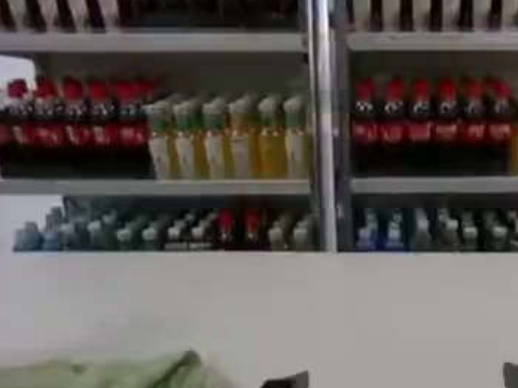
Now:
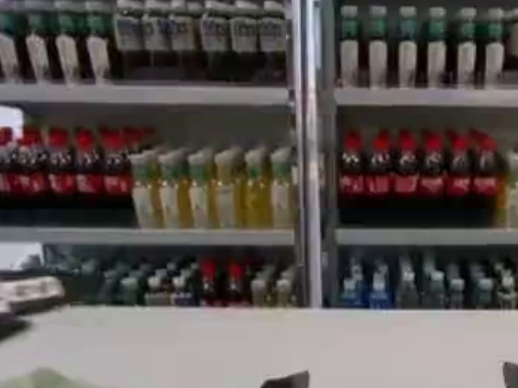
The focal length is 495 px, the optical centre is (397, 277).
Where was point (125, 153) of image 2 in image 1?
[139, 104]
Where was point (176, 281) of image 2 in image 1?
[195, 232]
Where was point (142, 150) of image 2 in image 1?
[155, 100]
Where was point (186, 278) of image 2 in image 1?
[205, 229]
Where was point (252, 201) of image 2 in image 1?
[267, 150]
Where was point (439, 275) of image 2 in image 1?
[454, 224]
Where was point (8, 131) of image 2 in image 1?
[22, 83]
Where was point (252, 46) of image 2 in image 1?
out of view
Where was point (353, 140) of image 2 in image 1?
[367, 87]
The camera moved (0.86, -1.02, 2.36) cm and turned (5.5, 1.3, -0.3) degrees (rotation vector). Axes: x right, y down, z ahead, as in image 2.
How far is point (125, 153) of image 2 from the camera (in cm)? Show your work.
Match in image 1: (139, 104)
Lens distortion: small
With the camera's turn undone = (139, 104) rotated by (-5.5, -1.3, 0.3) degrees = (133, 153)
Parallax in x = 133 - 125 = 8 px, too small to triangulate
Estimated depth ~ 129.5 cm
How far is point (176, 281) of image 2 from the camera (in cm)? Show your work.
Match in image 1: (195, 232)
Lens distortion: small
With the camera's turn undone = (195, 232) rotated by (-5.5, -1.3, 0.3) degrees = (183, 278)
Parallax in x = 183 - 176 = 7 px, too small to triangulate
Estimated depth ~ 137.4 cm
